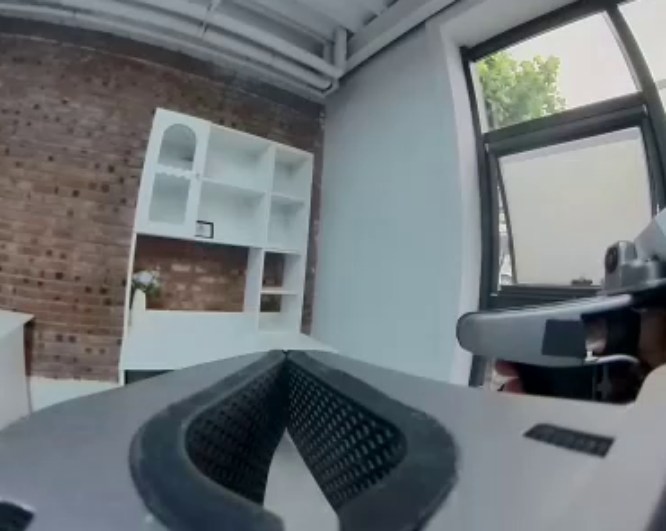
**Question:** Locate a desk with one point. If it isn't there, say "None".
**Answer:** x=221, y=330

